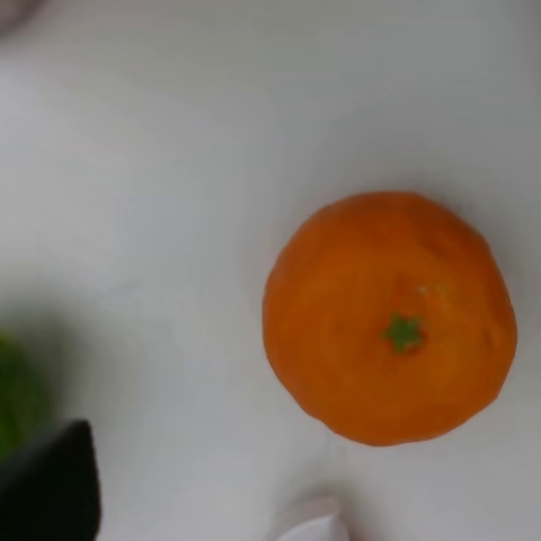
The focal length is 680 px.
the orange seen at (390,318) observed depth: 18.5 cm
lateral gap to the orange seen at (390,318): Right 1.1 cm
